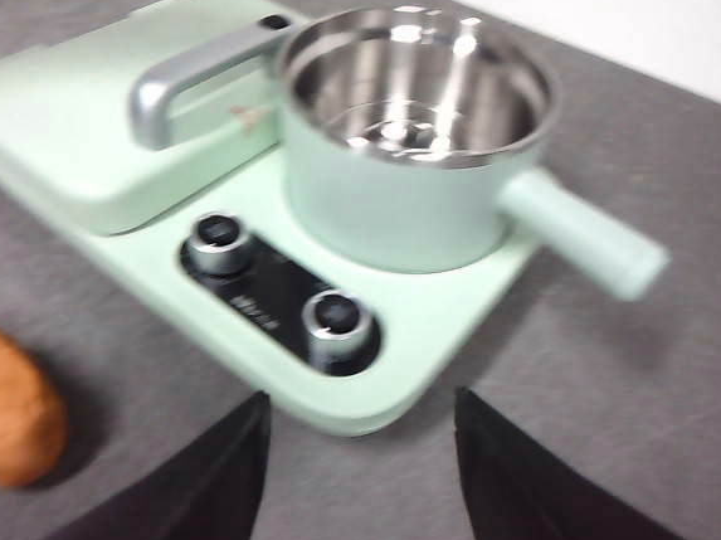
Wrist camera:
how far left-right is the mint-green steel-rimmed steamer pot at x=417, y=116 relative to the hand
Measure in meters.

Right: 0.037 meters

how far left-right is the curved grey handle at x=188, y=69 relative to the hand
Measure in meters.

Left: 0.100 meters

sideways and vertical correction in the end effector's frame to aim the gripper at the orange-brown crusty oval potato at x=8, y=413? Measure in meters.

Left: 0.167 meters, down: 0.087 meters

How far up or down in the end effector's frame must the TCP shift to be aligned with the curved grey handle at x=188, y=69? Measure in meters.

Up: 0.062 meters

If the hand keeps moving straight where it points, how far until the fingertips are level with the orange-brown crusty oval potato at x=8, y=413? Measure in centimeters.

Approximately 12.3 centimeters

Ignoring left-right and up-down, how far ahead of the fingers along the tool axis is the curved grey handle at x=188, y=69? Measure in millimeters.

Approximately 244 millimeters

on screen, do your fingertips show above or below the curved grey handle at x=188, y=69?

Below

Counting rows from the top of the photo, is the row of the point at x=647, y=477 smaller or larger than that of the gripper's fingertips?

Larger

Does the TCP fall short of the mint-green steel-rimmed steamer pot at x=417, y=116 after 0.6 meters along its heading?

No

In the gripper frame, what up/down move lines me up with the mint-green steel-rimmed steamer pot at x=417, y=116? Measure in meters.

Up: 0.032 meters

